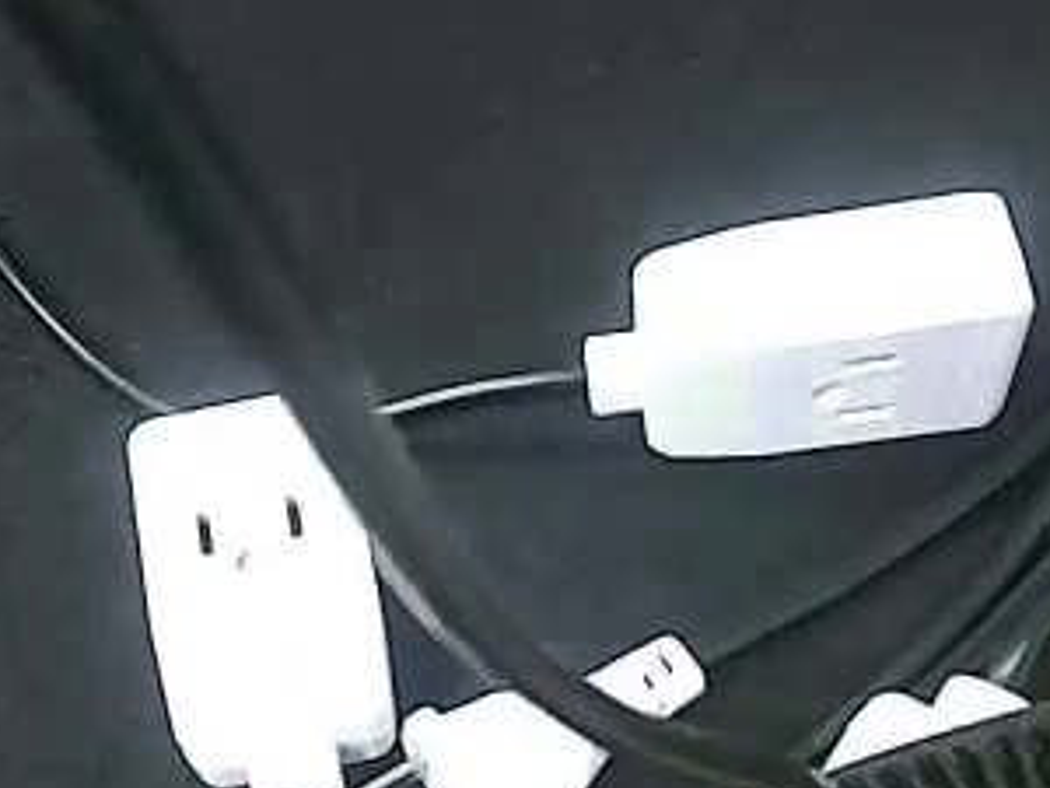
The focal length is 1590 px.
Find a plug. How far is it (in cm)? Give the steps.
Pixel: (876, 323)
Endpoints: (584, 365), (1035, 301)
Size in pixels = √((1035 − 584)² + (365 − 301)²) = 456 px
True size ≈ 5.6 cm
Depth = focal length × true size / size in pixels = 1590 × 5.6 / 456 = 19.5 cm
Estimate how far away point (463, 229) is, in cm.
22.4
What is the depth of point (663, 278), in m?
0.201
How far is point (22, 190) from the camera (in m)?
0.232
